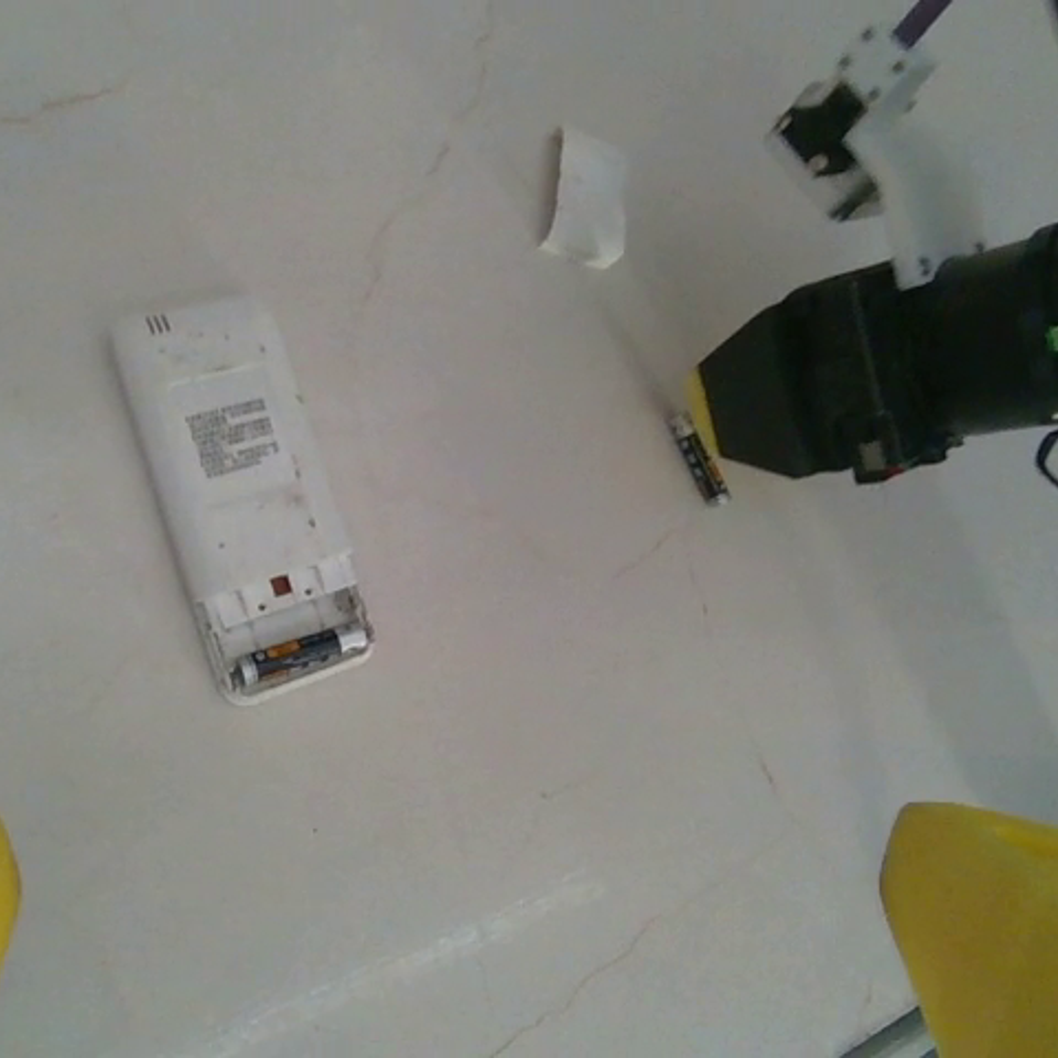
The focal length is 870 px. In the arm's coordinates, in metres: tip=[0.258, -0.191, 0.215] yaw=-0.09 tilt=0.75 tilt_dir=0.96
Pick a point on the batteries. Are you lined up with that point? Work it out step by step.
Batteries: at (294, 651)
Going straight down, the gripper lands at: (183, 750)
Gap right in the image ≈ 0.032 m
Gap up in the image ≈ 0.031 m
Image right, in the arm's axes = (cos(yaw), sin(yaw)) = (cos(-0.09), sin(-0.09)) = (0.996, -0.090)
Image up, in the arm's axes = (-sin(yaw), cos(yaw)) = (0.090, 0.996)
Move = gap right * image right + gap up * image up = 0.032 * (0.996, -0.090) + 0.031 * (0.090, 0.996) = (0.035, 0.028) m
Target = tip + move = (0.258, -0.191) + (0.035, 0.028) = (0.293, -0.163) m
Distance to move = sqrt(0.035^2 + 0.028^2) = 0.045 m
Lined up (within 0.02 m)? 0.045 >= 0.02, so no
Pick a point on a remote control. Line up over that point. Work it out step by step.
Remote control: at (236, 497)
Going straight down, the gripper lands at: (183, 750)
Gap right in the image ≈ 0.011 m
Gap up in the image ≈ 0.078 m
Image right, in the arm's axes = (cos(yaw), sin(yaw)) = (cos(-0.09), sin(-0.09)) = (0.996, -0.090)
Image up, in the arm's axes = (-sin(yaw), cos(yaw)) = (0.090, 0.996)
Move = gap right * image right + gap up * image up = 0.011 * (0.996, -0.090) + 0.078 * (0.090, 0.996) = (0.018, 0.077) m
Target = tip + move = (0.258, -0.191) + (0.018, 0.077) = (0.276, -0.114) m
Distance to move = sqrt(0.018^2 + 0.077^2) = 0.079 m
Lined up before the move (within 0.02 m)? 0.079 >= 0.02, so no
